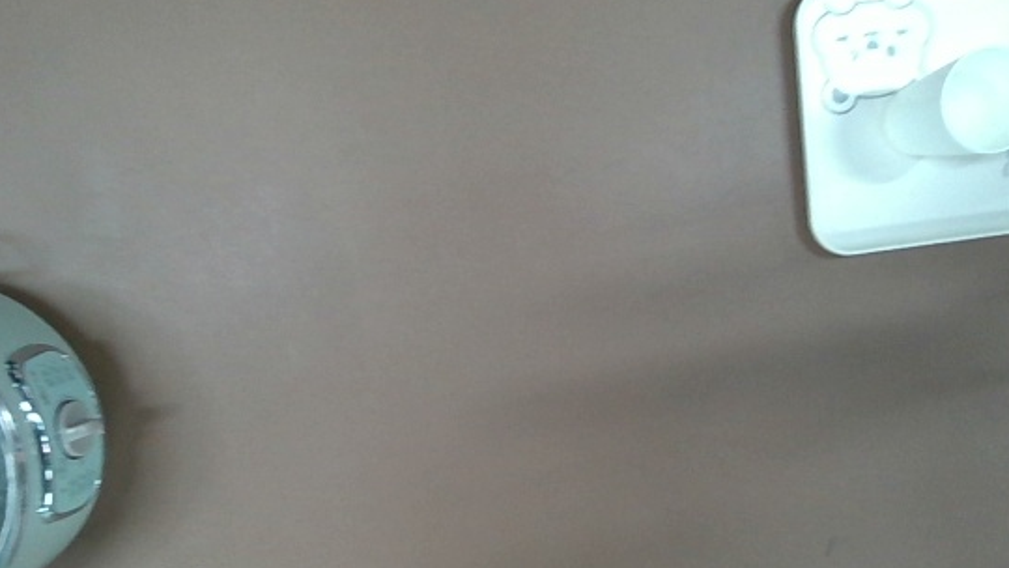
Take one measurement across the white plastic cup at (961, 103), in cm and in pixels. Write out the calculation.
True span ≈ 7.0 cm
Endpoints: (944, 68), (987, 153)
Apparent span = sqrt((987 - 944)^2 + (153 - 68)^2) = 95 px
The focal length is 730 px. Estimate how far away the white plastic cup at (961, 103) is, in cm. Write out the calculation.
Depth = focal length * true span / apparent span = 730 * 7.0 / 95 = 53.8 cm
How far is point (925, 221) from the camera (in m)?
0.609
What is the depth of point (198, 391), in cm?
58.7
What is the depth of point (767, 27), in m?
0.586
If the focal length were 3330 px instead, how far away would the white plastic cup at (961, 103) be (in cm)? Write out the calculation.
Depth = focal length * true span / apparent span = 3330 * 7.0 / 95 = 245.4 cm
